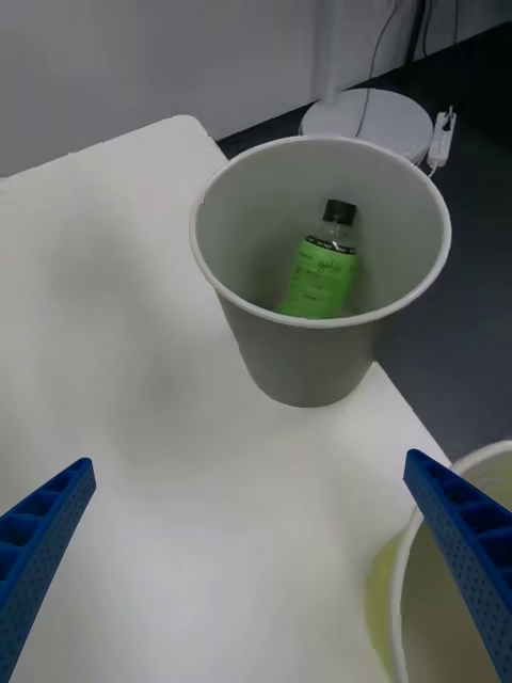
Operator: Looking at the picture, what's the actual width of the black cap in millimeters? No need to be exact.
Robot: 20 mm.
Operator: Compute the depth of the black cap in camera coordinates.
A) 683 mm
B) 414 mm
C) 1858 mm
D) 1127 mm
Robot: B
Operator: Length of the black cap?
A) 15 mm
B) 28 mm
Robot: B
